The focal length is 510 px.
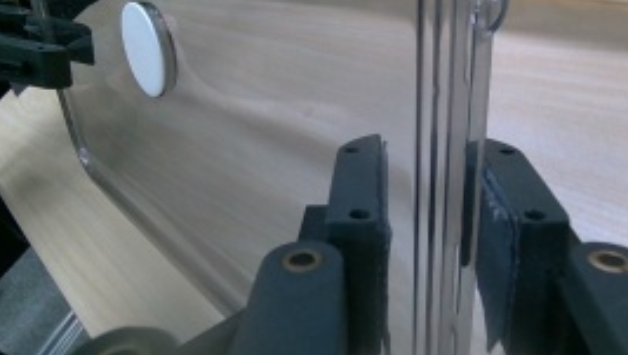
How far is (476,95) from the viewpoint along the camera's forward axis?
0.257 feet

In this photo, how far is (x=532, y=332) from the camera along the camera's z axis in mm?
74

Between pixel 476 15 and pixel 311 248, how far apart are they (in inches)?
1.63

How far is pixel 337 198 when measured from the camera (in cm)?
8.1

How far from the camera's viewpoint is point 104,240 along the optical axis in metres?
0.310

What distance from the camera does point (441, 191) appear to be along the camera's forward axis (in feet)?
0.271

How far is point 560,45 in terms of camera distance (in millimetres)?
201

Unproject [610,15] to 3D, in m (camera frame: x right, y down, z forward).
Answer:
(0.123, -0.067, 0.195)

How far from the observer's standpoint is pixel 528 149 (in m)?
0.186

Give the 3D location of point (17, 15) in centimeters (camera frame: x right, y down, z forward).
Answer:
(-17.1, -9.6, 31.7)

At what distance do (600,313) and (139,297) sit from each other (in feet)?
0.792

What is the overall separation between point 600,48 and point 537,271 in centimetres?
15.8

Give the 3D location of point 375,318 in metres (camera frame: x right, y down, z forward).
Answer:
(0.010, 0.022, 0.080)

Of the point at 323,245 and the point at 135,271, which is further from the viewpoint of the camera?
the point at 135,271

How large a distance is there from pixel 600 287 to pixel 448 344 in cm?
4.5

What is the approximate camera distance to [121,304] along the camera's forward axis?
269 mm

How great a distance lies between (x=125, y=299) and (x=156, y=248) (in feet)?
0.094

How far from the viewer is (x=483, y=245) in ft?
0.280

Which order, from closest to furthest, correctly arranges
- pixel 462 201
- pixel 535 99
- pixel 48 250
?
pixel 462 201
pixel 535 99
pixel 48 250

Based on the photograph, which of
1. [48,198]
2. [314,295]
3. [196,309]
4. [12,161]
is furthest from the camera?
[12,161]

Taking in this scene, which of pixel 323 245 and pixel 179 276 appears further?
pixel 179 276
